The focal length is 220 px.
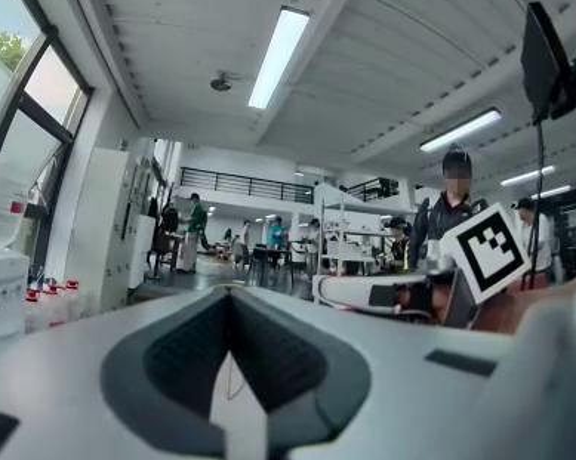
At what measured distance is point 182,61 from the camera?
65.99 inches

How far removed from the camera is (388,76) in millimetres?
1994

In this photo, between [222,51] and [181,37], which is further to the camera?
[222,51]

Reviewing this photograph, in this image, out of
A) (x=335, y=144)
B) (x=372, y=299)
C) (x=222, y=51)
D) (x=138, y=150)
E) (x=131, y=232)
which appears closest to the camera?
(x=372, y=299)

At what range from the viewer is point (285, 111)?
274.8cm

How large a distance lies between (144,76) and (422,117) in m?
3.55

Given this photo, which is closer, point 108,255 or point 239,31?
point 239,31

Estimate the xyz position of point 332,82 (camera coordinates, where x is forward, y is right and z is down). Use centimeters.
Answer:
(213.0, 55.7, -156.1)

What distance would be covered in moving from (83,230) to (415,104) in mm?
3960

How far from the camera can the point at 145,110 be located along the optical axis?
2.52 m

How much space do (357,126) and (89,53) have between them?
134.35 inches

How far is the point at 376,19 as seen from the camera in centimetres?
131.0

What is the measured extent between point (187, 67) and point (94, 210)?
1.79 metres

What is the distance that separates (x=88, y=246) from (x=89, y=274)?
26.7 centimetres

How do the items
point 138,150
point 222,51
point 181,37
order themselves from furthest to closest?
point 138,150, point 222,51, point 181,37

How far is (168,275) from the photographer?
3818 millimetres

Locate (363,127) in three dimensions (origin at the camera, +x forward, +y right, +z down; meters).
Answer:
(3.129, 1.178, -1.454)

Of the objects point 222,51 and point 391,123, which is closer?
point 222,51

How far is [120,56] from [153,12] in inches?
27.23

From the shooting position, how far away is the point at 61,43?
0.82 metres

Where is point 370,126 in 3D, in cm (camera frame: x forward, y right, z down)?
(306.5, 127.0, -144.6)

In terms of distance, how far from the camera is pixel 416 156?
3.98 metres

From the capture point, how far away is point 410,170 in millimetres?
4615
